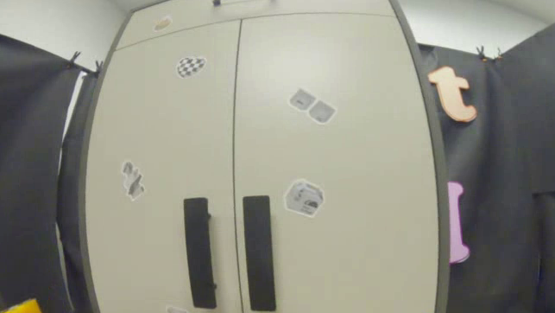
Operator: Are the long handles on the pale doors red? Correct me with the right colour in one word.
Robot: Black
Operator: Tell me how far into the scene the spot at pixel (198, 70) sits, measured from the camera. (Unit: m)
Robot: Roughly 0.386 m from the viewpoint.
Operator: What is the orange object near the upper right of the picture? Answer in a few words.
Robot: A letter "t" decoration
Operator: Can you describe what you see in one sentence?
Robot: A pale cabinet with two doors, dark handles and several stickers stands between dark curtains, with a letter-shaped decoration hanging on the right.
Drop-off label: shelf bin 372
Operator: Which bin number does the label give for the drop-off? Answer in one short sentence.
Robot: The label gives bin 372.
